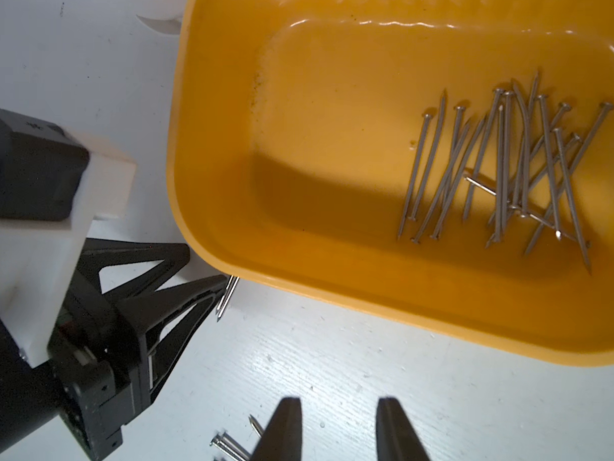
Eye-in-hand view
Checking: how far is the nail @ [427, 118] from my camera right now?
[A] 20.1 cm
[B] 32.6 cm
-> [A]
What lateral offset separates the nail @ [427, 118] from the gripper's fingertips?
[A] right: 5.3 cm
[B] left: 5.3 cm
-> [A]
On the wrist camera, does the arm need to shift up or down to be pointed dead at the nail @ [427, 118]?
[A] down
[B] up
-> [B]
